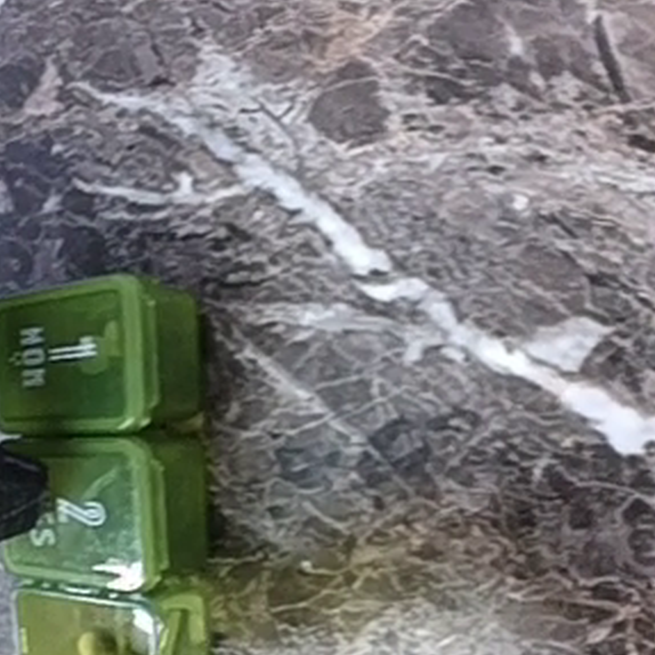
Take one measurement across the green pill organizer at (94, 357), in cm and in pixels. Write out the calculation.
Real size ≈ 2.7 cm
Edges: (92, 282), (98, 432)
Size in the image = √((98 − 92)² + (432 − 282)²) = 150 px
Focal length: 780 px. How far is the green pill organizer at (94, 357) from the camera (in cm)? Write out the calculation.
Distance from the camera = focal length × real size / size in the image = 780 × 2.7 / 150 = 14.0 cm
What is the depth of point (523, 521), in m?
0.12
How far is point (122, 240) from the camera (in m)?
0.17
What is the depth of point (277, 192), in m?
0.15
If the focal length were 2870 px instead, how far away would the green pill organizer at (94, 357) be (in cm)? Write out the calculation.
Distance from the camera = focal length × real size / size in the image = 2870 × 2.7 / 150 = 51.7 cm
